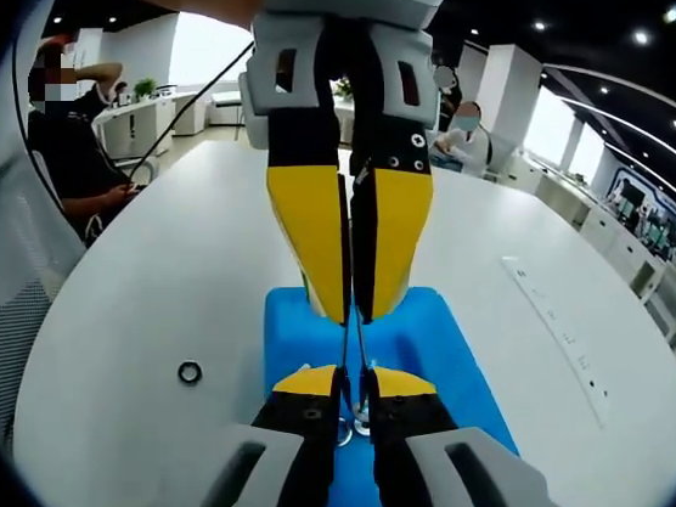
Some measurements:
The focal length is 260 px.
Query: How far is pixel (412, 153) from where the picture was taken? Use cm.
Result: 7.9 centimetres
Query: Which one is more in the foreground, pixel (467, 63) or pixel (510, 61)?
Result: pixel (510, 61)
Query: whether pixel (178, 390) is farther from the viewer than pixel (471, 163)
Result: no
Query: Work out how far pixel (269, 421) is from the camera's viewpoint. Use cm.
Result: 6.3 centimetres
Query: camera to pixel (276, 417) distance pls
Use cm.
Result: 6.6 centimetres
